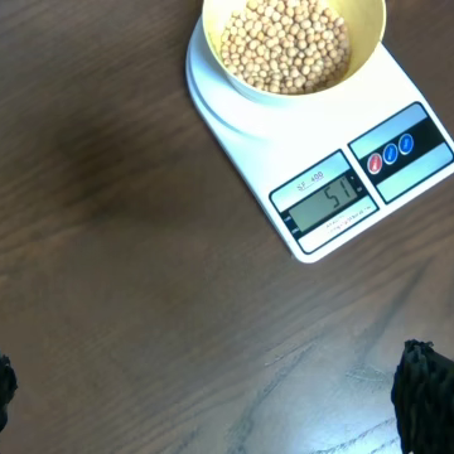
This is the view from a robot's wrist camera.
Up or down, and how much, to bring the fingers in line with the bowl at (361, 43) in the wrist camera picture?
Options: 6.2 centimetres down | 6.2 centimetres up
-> 6.2 centimetres up
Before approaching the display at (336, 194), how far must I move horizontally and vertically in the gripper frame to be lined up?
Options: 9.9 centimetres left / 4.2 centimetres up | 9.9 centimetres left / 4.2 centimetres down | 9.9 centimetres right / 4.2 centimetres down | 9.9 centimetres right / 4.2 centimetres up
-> 9.9 centimetres right / 4.2 centimetres down
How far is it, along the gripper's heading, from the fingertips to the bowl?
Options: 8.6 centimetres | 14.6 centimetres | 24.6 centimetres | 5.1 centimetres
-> 24.6 centimetres
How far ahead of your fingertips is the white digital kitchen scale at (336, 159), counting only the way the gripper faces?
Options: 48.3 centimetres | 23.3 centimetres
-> 23.3 centimetres
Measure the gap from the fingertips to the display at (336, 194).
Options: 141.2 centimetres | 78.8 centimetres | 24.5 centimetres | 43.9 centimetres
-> 24.5 centimetres
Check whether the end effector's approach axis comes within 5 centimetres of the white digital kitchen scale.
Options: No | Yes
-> No
